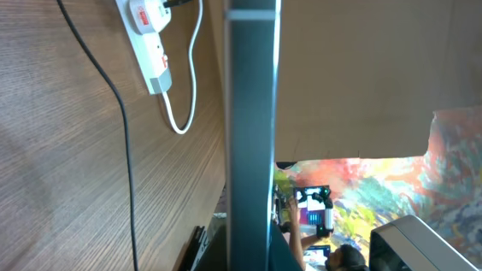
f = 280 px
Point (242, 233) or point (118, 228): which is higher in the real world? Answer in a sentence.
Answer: Point (242, 233) is higher.
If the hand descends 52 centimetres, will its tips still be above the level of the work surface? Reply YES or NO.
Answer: NO
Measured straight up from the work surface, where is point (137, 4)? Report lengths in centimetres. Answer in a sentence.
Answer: It's 3.8 centimetres up.
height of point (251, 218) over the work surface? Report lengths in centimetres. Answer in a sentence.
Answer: Its height is 24.0 centimetres.
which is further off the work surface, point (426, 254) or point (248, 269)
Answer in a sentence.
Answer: It's point (426, 254).
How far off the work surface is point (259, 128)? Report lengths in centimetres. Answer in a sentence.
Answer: It's 24.3 centimetres up.
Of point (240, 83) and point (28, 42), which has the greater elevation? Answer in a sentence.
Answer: It's point (240, 83).
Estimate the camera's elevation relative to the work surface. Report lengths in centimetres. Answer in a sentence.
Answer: The camera is at 25.1 centimetres.
